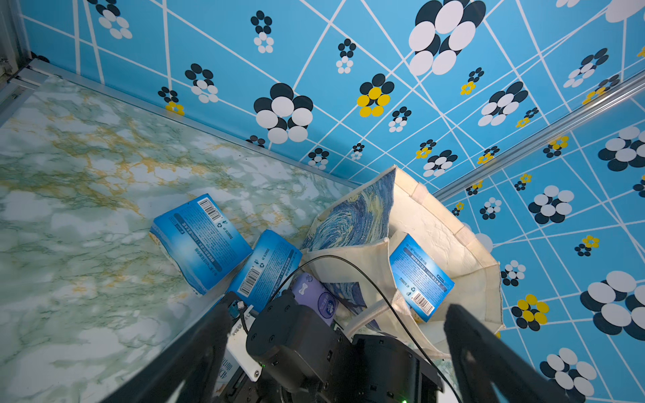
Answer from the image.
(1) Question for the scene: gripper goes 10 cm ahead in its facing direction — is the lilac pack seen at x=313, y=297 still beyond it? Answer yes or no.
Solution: yes
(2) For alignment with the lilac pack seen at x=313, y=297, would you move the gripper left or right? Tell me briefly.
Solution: Easy: left.
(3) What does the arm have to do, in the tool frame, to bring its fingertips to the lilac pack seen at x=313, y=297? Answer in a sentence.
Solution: Shift 3.8 cm left, 29.8 cm down and 25.2 cm forward.
